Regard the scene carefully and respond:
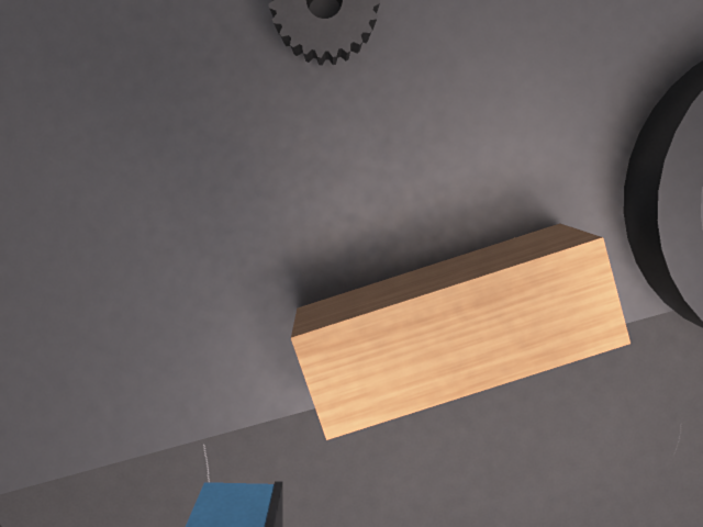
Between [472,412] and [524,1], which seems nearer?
[524,1]

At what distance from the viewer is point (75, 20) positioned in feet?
0.69

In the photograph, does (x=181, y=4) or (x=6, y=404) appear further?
(x=6, y=404)

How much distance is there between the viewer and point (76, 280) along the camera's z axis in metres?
0.23

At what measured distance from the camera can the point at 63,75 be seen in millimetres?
213

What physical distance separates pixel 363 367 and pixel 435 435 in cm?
5.9

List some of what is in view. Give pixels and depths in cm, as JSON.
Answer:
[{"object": "gear", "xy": [324, 31], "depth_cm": 19.5}, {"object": "block", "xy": [458, 327], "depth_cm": 19.4}]

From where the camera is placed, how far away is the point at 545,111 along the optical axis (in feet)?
0.72

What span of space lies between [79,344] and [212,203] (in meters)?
0.07

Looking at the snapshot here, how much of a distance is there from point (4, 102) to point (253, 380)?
120 mm

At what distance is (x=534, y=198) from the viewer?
0.737 ft

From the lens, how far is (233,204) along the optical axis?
0.728 feet

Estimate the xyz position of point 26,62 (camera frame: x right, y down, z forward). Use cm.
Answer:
(-10.2, -6.3, 21.2)

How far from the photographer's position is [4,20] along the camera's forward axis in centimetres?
21.0

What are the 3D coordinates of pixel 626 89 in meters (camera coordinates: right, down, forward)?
(0.089, -0.056, 0.219)

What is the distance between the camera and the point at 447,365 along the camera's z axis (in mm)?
196

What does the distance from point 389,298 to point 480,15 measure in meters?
0.09
